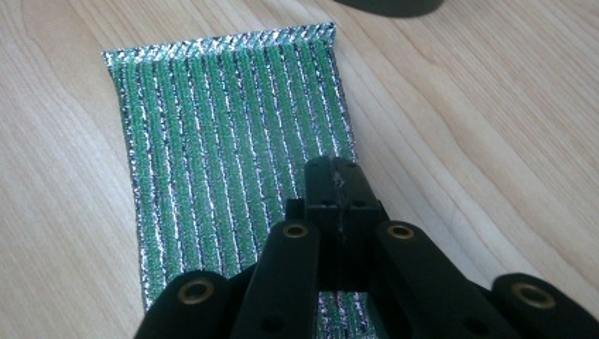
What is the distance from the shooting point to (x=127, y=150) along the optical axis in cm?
12.6

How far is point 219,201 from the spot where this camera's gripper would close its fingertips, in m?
0.043

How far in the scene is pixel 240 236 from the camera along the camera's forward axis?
11.1cm

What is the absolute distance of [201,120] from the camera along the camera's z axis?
11.1 centimetres

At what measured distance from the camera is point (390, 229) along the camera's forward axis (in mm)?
74

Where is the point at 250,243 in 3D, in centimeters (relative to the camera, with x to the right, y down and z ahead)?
(-1.6, 2.6, 10.5)

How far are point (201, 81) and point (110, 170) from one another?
0.053 meters

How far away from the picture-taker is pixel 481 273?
0.414 feet

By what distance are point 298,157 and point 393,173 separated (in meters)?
0.045

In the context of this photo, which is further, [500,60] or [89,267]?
[500,60]

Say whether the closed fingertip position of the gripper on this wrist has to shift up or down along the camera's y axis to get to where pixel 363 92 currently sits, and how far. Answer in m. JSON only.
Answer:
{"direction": "up", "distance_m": 0.041}

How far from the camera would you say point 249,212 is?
122 mm

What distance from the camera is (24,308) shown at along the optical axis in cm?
11.2

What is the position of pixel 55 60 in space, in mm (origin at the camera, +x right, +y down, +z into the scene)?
(-106, -48, 133)

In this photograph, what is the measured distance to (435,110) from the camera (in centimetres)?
13.9

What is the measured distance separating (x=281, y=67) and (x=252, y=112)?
0.023 meters

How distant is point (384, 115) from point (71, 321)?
148 millimetres

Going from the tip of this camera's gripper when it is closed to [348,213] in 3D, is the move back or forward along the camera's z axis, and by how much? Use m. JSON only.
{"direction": "back", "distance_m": 0.034}

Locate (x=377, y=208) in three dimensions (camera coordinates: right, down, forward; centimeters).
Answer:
(2.0, 1.0, 7.8)

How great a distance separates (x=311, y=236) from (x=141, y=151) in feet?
0.291

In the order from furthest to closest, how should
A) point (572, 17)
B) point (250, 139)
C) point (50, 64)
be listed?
point (572, 17) > point (50, 64) > point (250, 139)

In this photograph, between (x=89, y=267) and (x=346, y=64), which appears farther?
(x=346, y=64)

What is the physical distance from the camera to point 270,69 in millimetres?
121

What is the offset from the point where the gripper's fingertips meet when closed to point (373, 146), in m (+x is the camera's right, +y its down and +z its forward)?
(0.024, -0.017, 0.021)

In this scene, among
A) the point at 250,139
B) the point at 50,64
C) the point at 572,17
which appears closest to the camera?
the point at 250,139

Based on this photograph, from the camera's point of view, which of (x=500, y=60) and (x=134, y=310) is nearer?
(x=134, y=310)

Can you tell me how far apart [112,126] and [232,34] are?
64 millimetres
